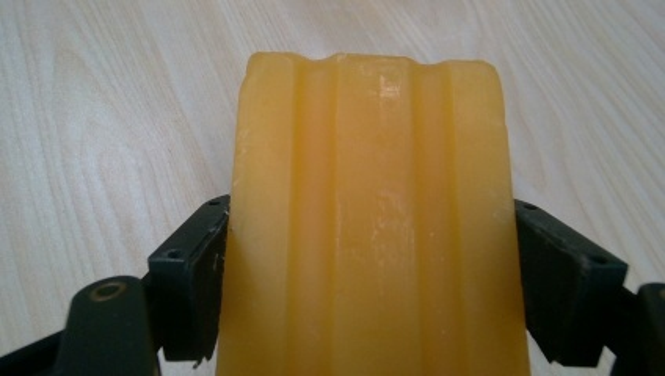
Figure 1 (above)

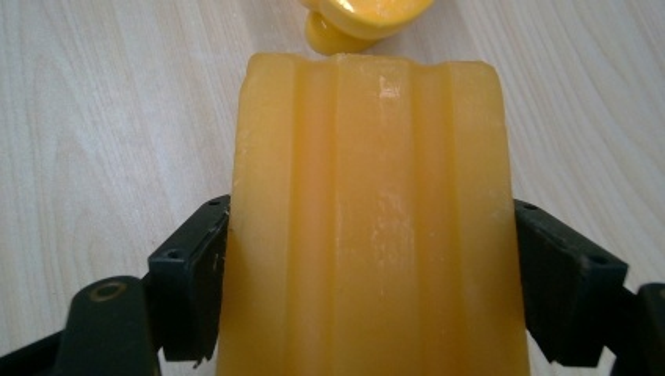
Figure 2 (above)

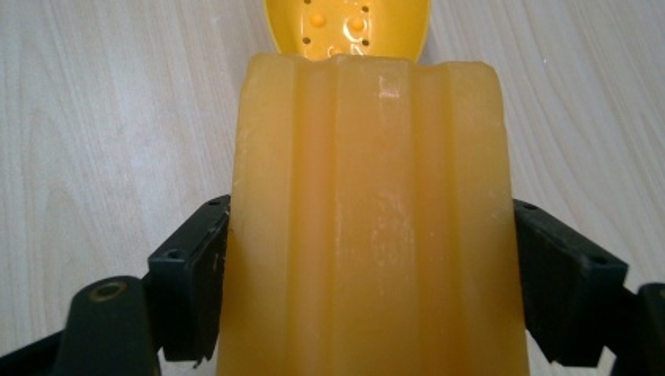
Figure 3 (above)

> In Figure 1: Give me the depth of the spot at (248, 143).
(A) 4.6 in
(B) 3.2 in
(B)
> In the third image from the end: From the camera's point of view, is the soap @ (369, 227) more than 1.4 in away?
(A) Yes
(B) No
(A)
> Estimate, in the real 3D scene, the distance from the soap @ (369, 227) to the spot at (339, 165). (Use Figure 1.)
0.6 in
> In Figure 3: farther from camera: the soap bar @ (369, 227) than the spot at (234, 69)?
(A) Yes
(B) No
(B)
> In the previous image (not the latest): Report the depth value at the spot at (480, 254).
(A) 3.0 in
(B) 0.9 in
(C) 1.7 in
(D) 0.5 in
(A)
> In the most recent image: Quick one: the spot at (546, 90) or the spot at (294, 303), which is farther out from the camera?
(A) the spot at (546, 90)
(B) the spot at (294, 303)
(A)
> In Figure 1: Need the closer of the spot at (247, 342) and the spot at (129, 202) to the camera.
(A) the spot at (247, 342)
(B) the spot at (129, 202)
(A)
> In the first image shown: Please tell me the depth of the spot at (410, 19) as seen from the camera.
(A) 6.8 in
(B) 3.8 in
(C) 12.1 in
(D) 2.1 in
(A)
